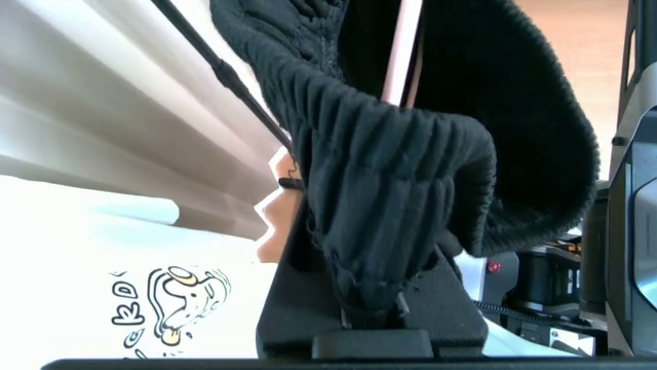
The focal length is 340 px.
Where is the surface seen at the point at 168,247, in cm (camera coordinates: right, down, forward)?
(-28.9, 11.8, 62.2)

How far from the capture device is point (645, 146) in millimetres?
343

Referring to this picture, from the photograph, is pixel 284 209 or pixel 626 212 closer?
pixel 626 212

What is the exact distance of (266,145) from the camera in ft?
4.273

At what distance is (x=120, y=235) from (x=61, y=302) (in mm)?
171

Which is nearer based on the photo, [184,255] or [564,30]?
[184,255]

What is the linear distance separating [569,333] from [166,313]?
903 mm

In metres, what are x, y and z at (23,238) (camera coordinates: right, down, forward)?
(-0.358, 0.066, 0.395)

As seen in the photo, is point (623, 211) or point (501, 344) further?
point (501, 344)

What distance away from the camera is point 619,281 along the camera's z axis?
33.6 cm

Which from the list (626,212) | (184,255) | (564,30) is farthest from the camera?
(564,30)

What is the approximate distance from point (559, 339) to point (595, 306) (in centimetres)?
53.6

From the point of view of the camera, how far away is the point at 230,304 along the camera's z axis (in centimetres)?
67.4

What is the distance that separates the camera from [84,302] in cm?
39.7

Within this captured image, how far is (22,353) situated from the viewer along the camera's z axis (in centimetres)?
30.3

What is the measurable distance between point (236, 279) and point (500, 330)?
2.223ft

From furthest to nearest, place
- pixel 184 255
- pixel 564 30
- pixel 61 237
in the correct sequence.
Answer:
1. pixel 564 30
2. pixel 184 255
3. pixel 61 237

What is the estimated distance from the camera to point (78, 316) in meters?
0.379

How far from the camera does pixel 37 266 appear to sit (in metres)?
0.383

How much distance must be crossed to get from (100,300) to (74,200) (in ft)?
0.567

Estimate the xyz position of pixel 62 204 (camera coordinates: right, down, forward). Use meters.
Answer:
(-0.374, 0.029, 0.474)

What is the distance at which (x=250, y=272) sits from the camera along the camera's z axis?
0.770 metres

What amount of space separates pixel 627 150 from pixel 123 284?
0.638 meters
